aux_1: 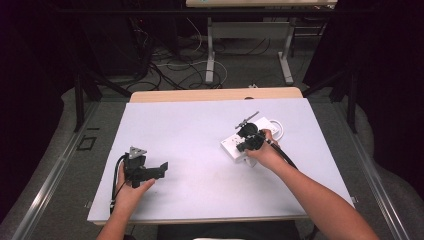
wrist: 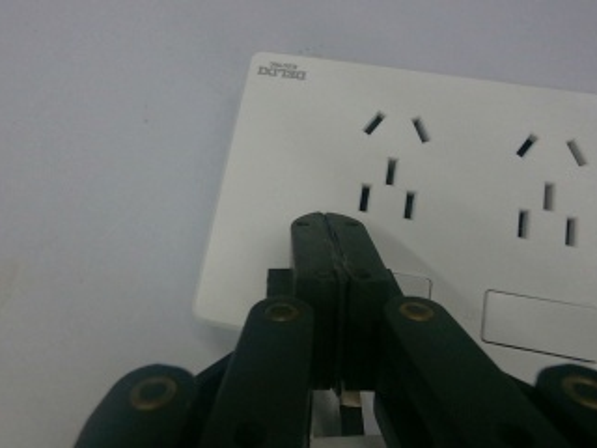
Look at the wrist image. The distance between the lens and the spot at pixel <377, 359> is 3 inches.
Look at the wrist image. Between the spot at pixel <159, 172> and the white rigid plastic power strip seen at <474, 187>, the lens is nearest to the white rigid plastic power strip seen at <474, 187>.
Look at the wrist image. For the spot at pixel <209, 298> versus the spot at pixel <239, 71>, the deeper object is the spot at pixel <239, 71>.
